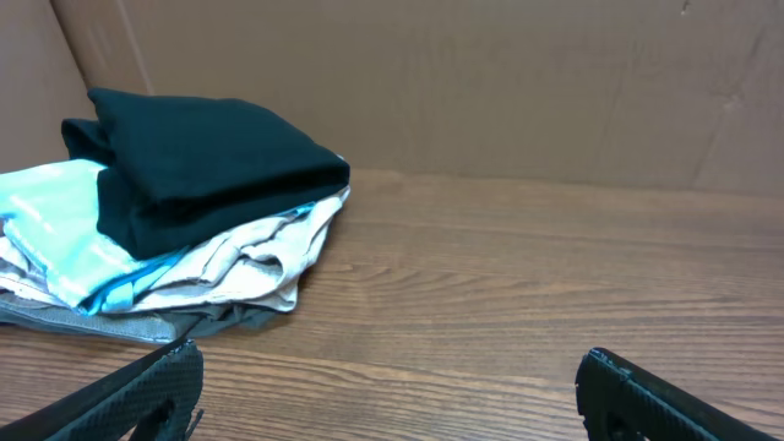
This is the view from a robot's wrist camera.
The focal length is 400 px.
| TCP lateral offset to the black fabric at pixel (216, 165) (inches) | left: 5.9 |
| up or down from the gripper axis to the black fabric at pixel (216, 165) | down |
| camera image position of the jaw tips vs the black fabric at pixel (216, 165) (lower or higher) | lower |
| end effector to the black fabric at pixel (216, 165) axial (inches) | 9.8 |
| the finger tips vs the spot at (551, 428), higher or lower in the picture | higher |
